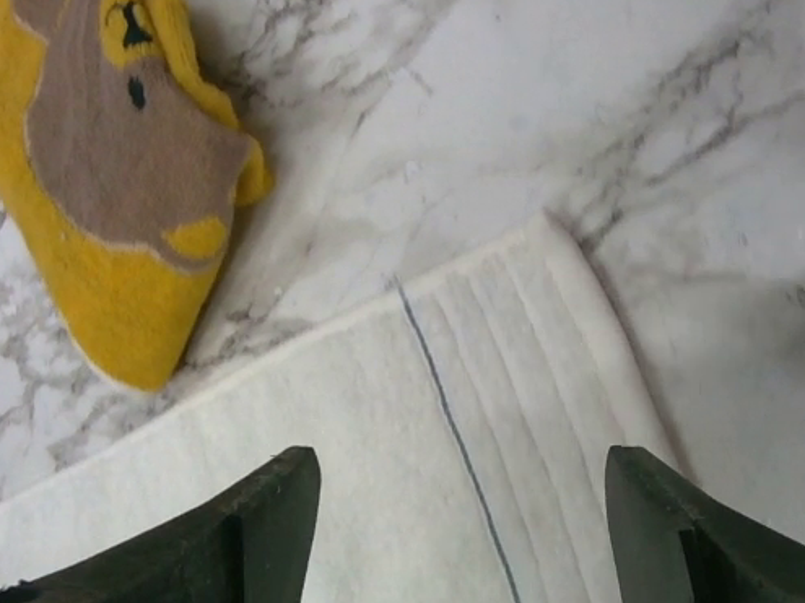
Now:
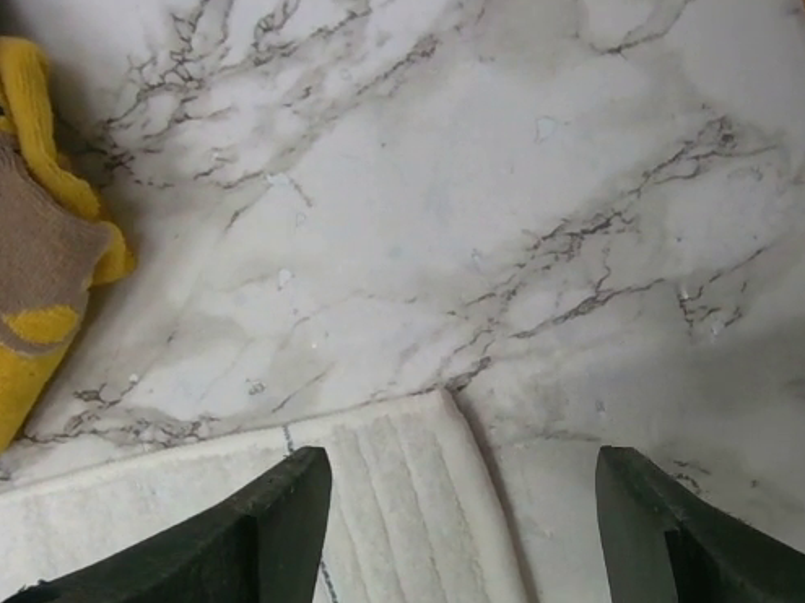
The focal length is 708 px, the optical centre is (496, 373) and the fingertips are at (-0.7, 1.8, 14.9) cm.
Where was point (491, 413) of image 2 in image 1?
[625, 267]
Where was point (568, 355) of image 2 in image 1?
[704, 192]
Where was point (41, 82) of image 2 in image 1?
[183, 17]
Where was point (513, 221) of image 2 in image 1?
[634, 66]
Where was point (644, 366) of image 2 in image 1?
[788, 189]
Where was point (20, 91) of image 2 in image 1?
[166, 22]
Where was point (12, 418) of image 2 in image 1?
[174, 339]
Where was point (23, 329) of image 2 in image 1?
[180, 244]
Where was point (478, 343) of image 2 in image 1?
[608, 198]
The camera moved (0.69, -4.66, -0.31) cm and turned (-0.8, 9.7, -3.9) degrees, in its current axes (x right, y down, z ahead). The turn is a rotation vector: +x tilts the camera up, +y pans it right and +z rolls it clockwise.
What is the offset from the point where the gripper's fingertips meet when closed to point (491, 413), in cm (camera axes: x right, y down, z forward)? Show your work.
Same point in image 1: (625, 267)
Lens distortion: small
Corrected for the turn = (625, 267) rotated by (0.8, -9.7, 3.9) degrees = (511, 264)
Parallax in y = 264 - 413 = -149 px
Pixels from centre = 264 - 373 = -109 px
Depth = (focal length × move down - pixels from centre × move ahead) / parallax = (708 × (-4.66) - (-109) × (-0.31)) / (-149) = (-3299.28 - 33.79) / (-149) = -3333.07 / (-149) = 22.4 cm
Right of the camera = (x - centre x) × depth / focal length = (491 - 496) × 22.4 / 708 = -0.2 cm
Down from the camera = (y - centre y) × depth / focal length = (413 - 373) × 22.4 / 708 = 1.3 cm
Offset = (right, down, depth) - fingertips = (-0.2, 1.3, 22.4) - (-0.7, 1.8, 14.9) = (0.5, -0.5, 7.5) cm
If I closed now, would that point be between the fingertips? no
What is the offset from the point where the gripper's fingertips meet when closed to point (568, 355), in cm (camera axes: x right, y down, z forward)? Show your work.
Same point in image 1: (704, 192)
Lens distortion: small
Corrected for the turn = (704, 192) rotated by (0.8, -9.7, 3.9) degrees = (591, 198)
Parallax in y = 198 - 355 = -157 px
Pixels from centre = 198 - 373 = -175 px
Depth = (focal length × move down - pixels from centre × move ahead) / parallax = (708 × (-4.66) - (-175) × (-0.31)) / (-157) = (-3299.28 - 54.25) / (-157) = -3353.53 / (-157) = 21.4 cm
Right of the camera = (x - centre x) × depth / focal length = (568 - 496) × 21.4 / 708 = 2.2 cm
Down from the camera = (y - centre y) × depth / focal length = (355 - 373) × 21.4 / 708 = -0.5 cm
Offset = (right, down, depth) - fingertips = (2.2, -0.5, 21.4) - (-0.7, 1.8, 14.9) = (2.9, -2.3, 6.5) cm
If I closed now, would that point be between the fingertips? no
